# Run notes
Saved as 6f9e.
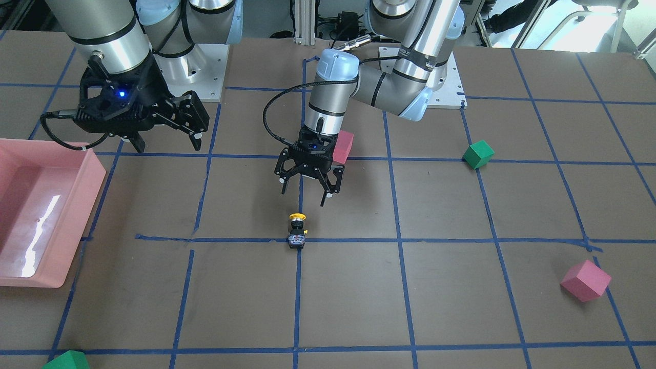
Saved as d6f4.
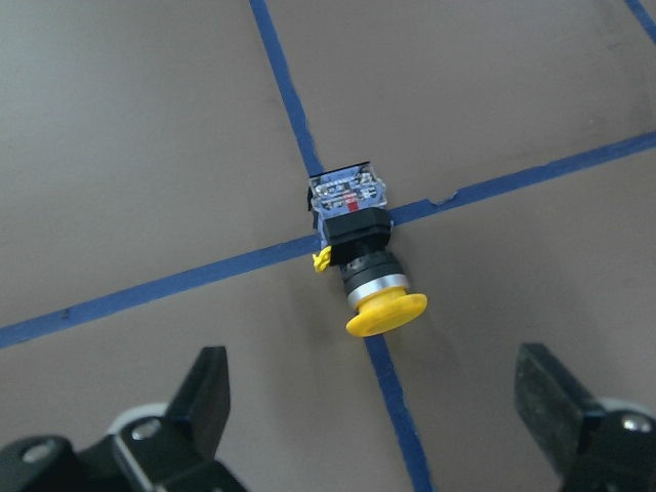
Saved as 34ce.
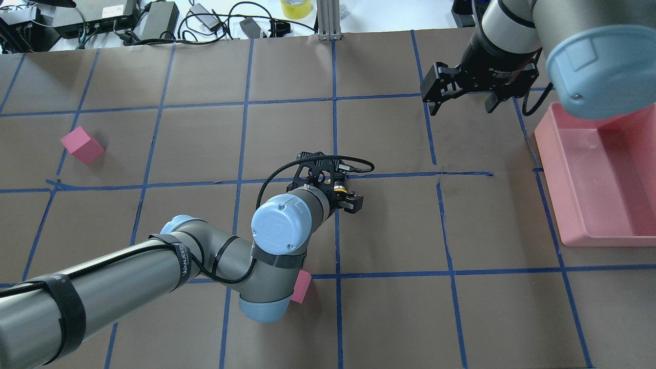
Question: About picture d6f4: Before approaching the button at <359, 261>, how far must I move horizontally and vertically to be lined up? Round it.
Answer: It needs 0cm left and 2cm up.

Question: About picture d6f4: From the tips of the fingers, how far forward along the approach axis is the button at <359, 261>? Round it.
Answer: The button at <359, 261>: 6cm.

